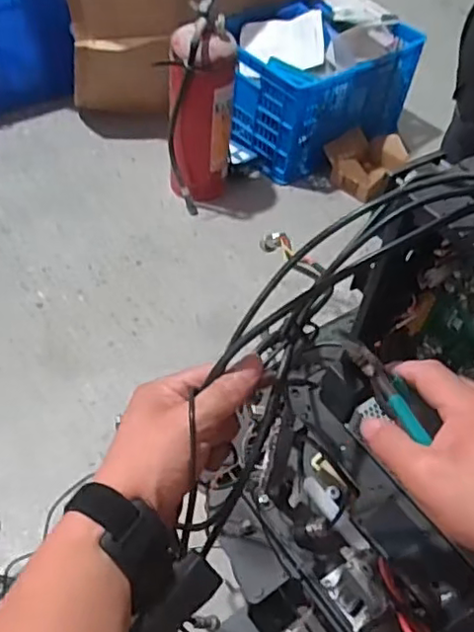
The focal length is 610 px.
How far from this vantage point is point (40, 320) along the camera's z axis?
3.916 feet

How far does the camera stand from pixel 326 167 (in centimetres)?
151.0

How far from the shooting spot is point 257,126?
1485mm

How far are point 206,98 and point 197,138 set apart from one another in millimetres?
93

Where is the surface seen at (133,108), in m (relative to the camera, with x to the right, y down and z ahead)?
(-0.262, -0.527, 1.562)

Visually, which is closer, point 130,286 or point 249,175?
point 130,286

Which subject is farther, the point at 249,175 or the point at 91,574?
the point at 249,175

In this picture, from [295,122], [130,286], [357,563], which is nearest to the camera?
[357,563]

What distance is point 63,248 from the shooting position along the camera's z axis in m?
1.332

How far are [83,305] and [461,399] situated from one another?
3.195ft

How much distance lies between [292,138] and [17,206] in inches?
25.73

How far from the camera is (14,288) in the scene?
123.6 cm

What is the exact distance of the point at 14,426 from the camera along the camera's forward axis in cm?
103.7

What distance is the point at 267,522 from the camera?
0.776 metres

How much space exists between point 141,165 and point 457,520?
131.8 cm

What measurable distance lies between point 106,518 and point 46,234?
110.3 cm

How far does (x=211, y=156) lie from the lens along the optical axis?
4.496ft

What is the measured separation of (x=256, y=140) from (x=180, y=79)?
0.311m

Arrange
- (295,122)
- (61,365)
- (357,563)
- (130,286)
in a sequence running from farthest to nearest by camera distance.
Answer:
(295,122), (130,286), (61,365), (357,563)

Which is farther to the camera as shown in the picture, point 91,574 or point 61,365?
point 61,365

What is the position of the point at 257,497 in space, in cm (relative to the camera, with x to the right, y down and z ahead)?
(2.7, 23.9, 80.2)

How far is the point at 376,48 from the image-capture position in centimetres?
143.5

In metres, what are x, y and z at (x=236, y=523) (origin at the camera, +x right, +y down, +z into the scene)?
(-0.001, 0.265, 0.774)
